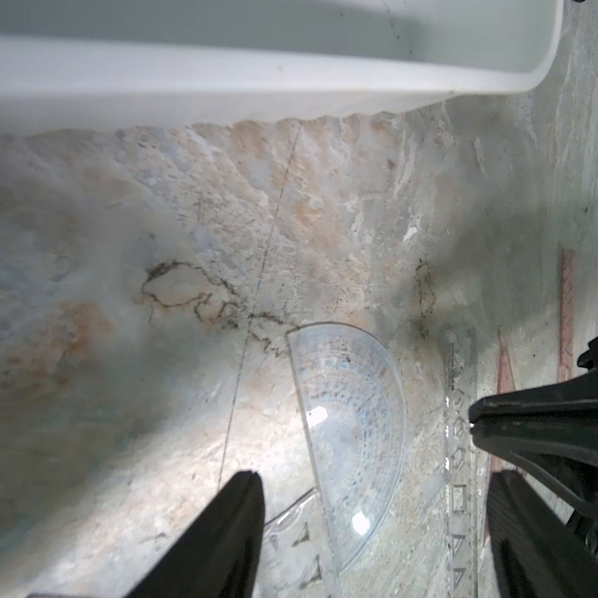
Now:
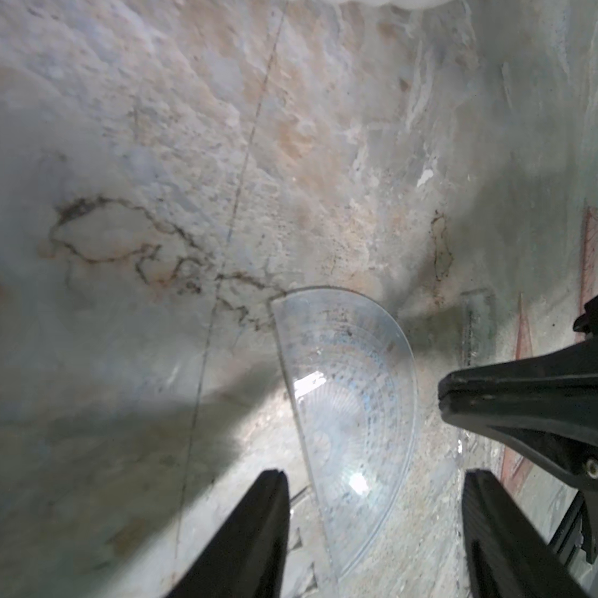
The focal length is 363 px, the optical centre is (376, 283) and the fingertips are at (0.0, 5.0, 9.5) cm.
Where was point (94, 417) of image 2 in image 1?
[161, 419]
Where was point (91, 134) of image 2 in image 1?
[171, 219]
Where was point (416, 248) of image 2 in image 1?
[404, 290]
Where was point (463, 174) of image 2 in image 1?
[443, 229]
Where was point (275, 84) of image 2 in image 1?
[293, 174]
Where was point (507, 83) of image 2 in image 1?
[479, 153]
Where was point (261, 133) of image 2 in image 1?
[283, 209]
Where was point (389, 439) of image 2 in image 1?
[383, 451]
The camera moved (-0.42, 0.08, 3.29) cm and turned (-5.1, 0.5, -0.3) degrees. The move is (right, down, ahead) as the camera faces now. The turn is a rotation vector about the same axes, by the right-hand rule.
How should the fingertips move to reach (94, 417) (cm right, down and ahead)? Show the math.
Same point in image 1: (161, 419)
Lens distortion: small
Without the rotation = (161, 419) rotated by (5.1, -0.5, 0.3) degrees = (162, 383)
Shift in x = 162 - 94 = 68 px
Pixels from centre = 162 - 376 = -214 px
Depth = (focal length * move right - pixels from centre * move ahead) / shift = (363 * (-0.42) - (-214) * 3.29) / 68 = (-152.46 - (-704.06)) / 68 = 551.6 / 68 = 8.1 cm
Right of the camera ~ -6.3 cm
Down from the camera ~ 2.8 cm
Offset = (right, down, depth) - fingertips = (-6.3, 2.8, 8.1) - (0.0, 5.0, 9.5) = (-6.3, -2.2, -1.4) cm
Is that point where the fingertips would close? no
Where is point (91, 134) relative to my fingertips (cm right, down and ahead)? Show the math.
Same point in image 1: (171, 219)
Lens distortion: small
Without the rotation = (171, 219) rotated by (5.1, -0.5, 0.3) degrees = (163, 184)
Shift in x = 163 - 91 = 72 px
Pixels from centre = 163 - 376 = -213 px
Depth = (focal length * move right - pixels from centre * move ahead) / shift = (363 * (-0.42) - (-213) * 3.29) / 72 = (-152.46 - (-700.77)) / 72 = 548.31 / 72 = 7.6 cm
Right of the camera ~ -6.0 cm
Down from the camera ~ -2.9 cm
Offset = (right, down, depth) - fingertips = (-6.0, -2.9, 7.6) - (0.0, 5.0, 9.5) = (-6.0, -7.9, -1.9) cm
Is that point where the fingertips would close? no
